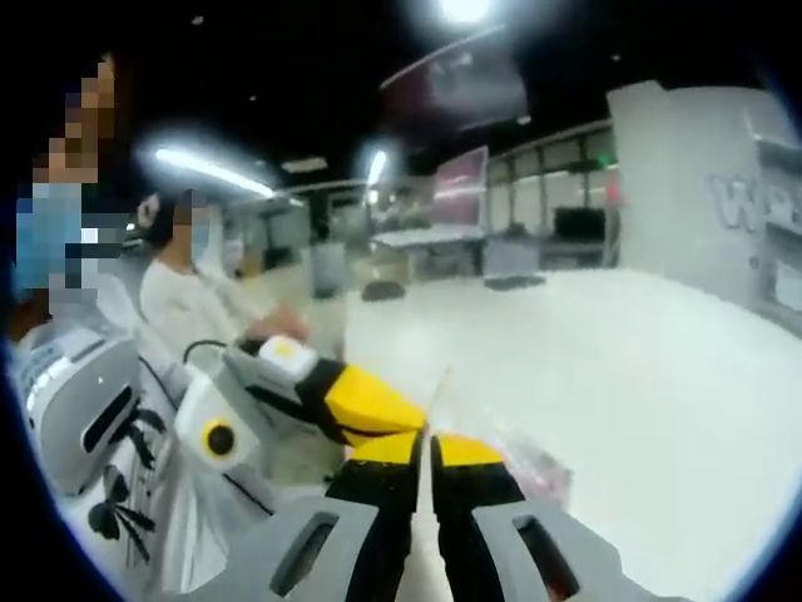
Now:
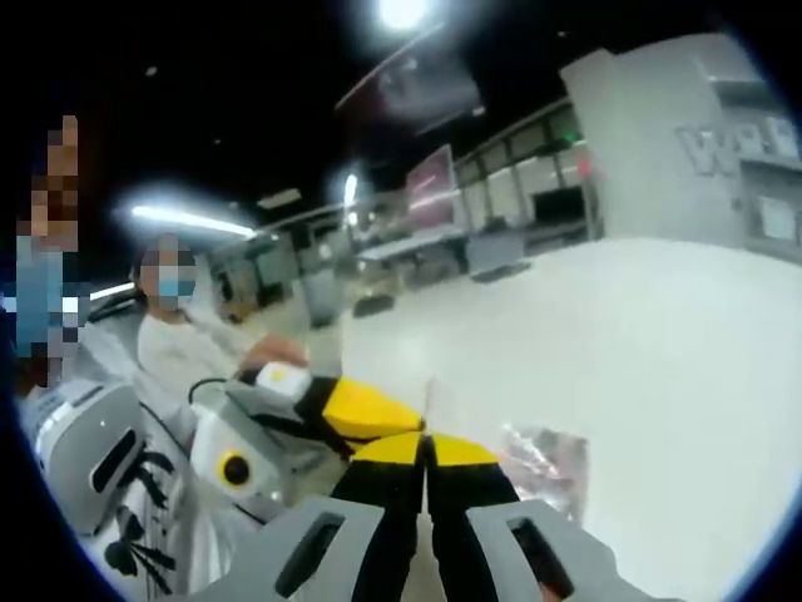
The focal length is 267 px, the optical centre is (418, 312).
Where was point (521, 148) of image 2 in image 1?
[554, 160]
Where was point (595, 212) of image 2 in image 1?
[615, 239]
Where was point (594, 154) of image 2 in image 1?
[624, 182]
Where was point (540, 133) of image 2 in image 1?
[575, 149]
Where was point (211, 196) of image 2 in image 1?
[237, 150]
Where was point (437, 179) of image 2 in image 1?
[469, 178]
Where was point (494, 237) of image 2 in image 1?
[512, 243]
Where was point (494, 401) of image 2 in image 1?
[491, 411]
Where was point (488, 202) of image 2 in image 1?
[511, 206]
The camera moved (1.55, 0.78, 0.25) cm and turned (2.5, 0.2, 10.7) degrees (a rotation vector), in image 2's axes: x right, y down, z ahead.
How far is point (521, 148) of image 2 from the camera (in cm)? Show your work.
Match in image 1: (554, 160)
Lens distortion: too large to triangulate
Depth ≈ 334.9 cm
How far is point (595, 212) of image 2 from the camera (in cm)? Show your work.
Match in image 1: (615, 239)
Lens distortion: too large to triangulate
Depth ≈ 217.3 cm
